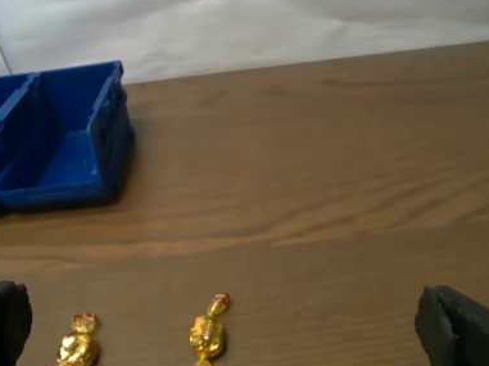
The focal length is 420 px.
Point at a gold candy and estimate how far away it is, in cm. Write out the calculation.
Position in the image: (208, 342)
Opposite edges: (190, 337), (225, 340)
Size in the image = √((225 - 190)² + (340 - 337)²) = 35 px
Physical size ≈ 2.1 cm
Depth = focal length · physical size / size in the image = 420 · 2.1 / 35 = 25.2 cm
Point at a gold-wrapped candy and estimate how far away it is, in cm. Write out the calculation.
Position in the image: (77, 355)
Opposite edges: (60, 345), (93, 362)
Size in the image = √((93 - 60)² + (362 - 345)²) = 37 px
Physical size ≈ 2.4 cm
Depth = focal length · physical size / size in the image = 420 · 2.4 / 37 = 27.2 cm
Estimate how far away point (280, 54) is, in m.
0.577
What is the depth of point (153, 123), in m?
0.502
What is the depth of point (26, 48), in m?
0.561
